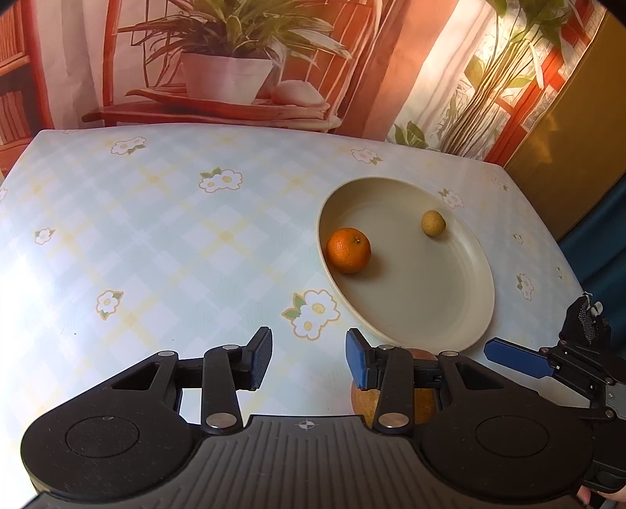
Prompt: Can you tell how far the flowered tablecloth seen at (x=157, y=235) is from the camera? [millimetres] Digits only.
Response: 230

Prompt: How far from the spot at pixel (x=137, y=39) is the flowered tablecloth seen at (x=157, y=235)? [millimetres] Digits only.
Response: 323

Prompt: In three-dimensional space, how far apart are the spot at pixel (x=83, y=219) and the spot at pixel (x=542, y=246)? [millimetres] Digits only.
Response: 649

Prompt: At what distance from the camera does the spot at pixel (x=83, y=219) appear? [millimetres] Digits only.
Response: 217

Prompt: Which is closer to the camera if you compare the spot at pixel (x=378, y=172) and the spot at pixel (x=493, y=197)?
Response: spot at pixel (x=378, y=172)

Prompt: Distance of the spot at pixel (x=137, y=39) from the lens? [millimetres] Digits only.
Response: 274

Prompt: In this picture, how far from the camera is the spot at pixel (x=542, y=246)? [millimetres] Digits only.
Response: 391

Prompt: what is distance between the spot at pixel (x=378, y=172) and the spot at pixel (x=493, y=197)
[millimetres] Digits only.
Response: 235

